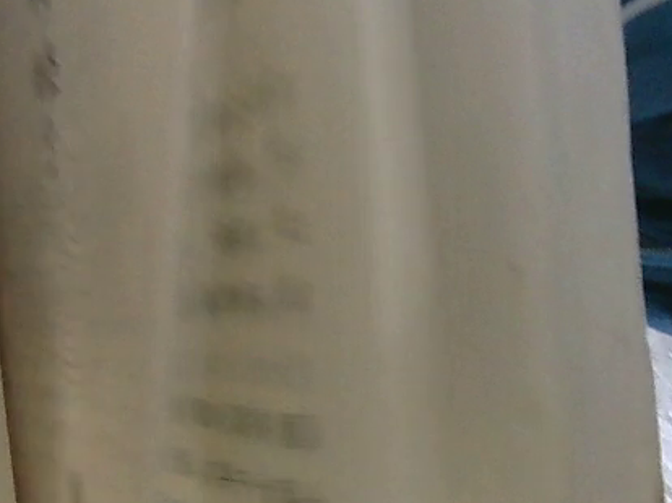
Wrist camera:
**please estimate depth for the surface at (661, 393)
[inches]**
13 in.

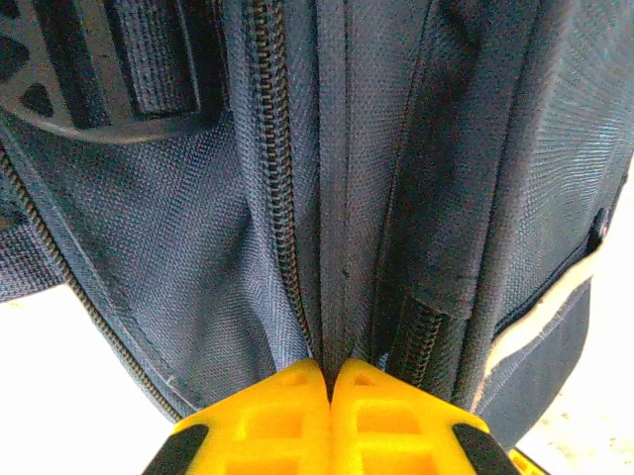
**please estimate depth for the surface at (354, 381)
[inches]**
3 in.

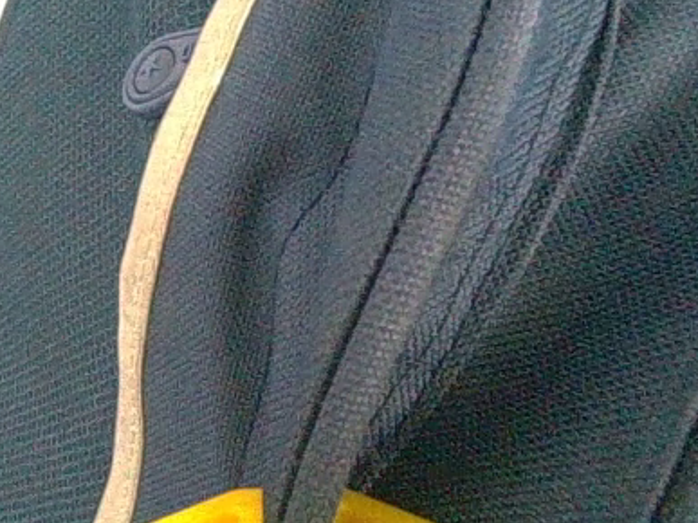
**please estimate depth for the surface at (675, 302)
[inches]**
4 in.

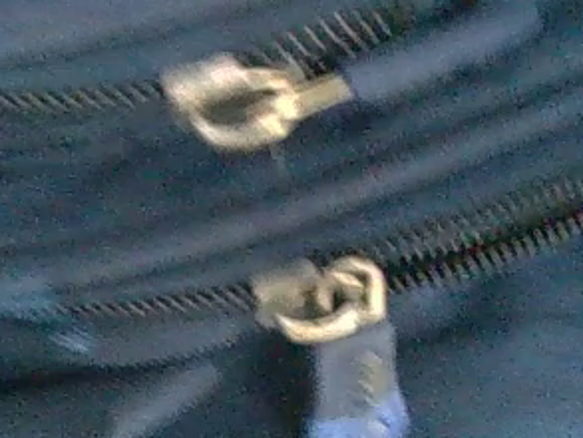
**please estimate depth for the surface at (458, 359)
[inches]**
5 in.

